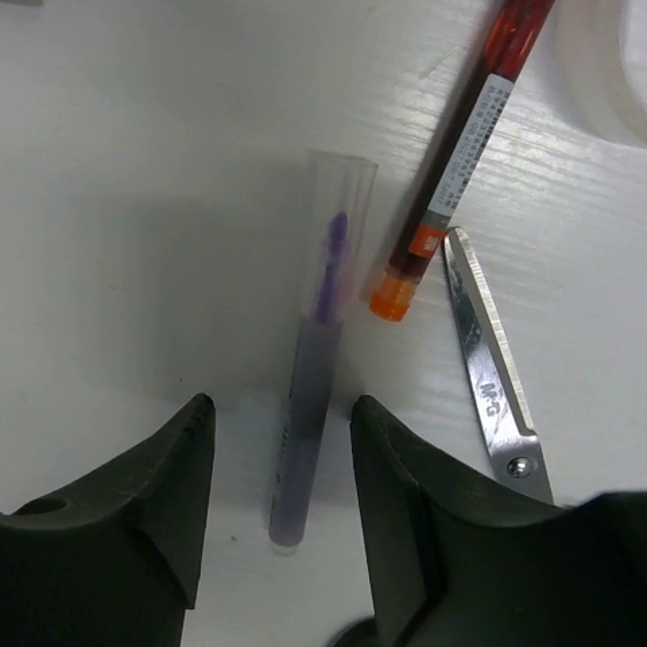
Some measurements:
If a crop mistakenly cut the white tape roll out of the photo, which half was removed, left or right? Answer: right
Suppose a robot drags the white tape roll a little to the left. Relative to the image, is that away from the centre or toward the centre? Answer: toward the centre
